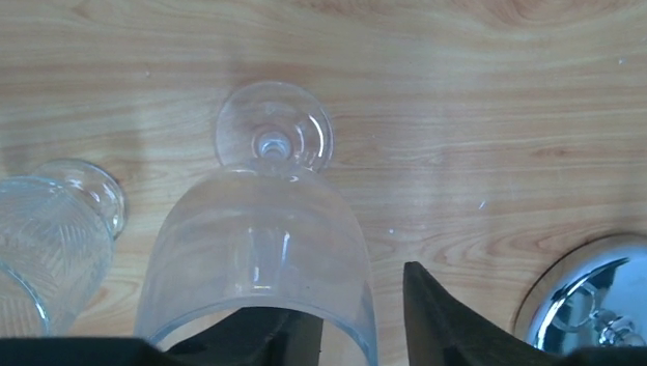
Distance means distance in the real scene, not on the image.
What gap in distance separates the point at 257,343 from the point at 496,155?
24.7cm

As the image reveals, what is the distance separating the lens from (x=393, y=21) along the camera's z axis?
251mm

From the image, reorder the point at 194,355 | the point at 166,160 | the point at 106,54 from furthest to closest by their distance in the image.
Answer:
the point at 166,160 > the point at 106,54 > the point at 194,355

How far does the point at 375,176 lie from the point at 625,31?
7.05 inches

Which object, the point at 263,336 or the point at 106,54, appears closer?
the point at 263,336

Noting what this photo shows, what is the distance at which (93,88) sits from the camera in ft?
0.82

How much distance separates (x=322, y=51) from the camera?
25.4cm

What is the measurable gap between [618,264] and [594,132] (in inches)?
3.90

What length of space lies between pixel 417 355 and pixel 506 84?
210mm

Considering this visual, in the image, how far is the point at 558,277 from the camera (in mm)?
308

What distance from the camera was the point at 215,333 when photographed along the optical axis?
8.1 centimetres

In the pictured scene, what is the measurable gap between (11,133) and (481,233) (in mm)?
286

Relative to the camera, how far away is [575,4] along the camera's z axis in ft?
0.84

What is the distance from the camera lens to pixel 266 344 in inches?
2.90

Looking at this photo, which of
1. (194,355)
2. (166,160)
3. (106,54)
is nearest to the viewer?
(194,355)

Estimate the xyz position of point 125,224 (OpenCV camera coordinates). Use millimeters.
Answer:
(-117, 25, 277)

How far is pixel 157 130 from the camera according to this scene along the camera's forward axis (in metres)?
0.26

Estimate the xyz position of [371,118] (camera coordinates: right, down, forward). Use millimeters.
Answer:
(29, -38, 268)

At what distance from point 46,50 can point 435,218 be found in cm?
23.9

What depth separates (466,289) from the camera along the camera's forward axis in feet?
1.04

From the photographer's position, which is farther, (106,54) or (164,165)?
(164,165)

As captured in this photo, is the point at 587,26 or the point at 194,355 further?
the point at 587,26

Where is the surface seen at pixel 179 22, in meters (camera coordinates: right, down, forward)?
(-0.073, -0.083, 0.243)
